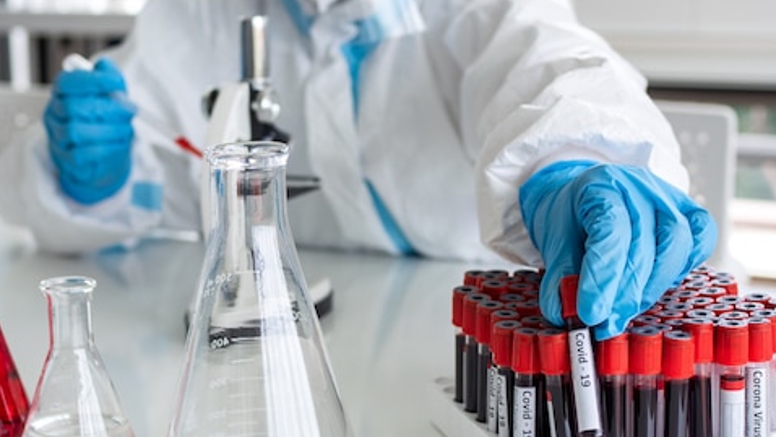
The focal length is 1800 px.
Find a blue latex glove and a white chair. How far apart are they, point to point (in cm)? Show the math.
Blue latex glove: at (612, 239), depth: about 93.4 cm
White chair: at (708, 163), depth: about 155.3 cm
Offset in the image plane: about 17.2 cm
Depth offset = 155.3 - 93.4 = 61.9 cm
Straight-line distance = sqrt(offset in the image plane^2 + depth offset^2) = sqrt(17.2^2 + 61.9^2) = 64.2 cm
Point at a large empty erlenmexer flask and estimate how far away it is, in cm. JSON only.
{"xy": [255, 371], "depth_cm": 87.4}
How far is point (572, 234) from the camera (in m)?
0.983
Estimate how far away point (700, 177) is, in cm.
156.5
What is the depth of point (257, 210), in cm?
88.5
